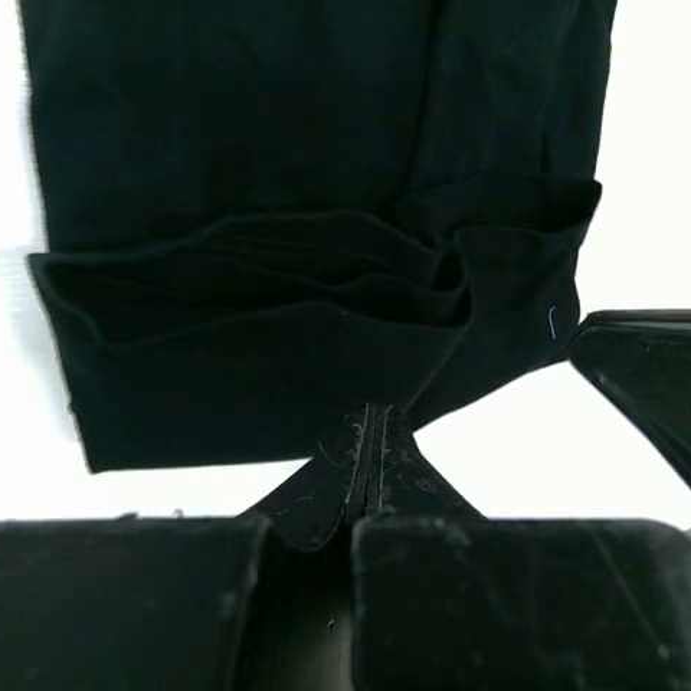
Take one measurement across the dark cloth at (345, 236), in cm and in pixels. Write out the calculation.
Physical size ~ 21.5 cm
Edges: (48, 236), (583, 236)
Apparent size = 583 - 48 = 535 px
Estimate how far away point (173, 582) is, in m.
0.032
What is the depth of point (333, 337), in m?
0.213
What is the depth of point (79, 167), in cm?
16.4
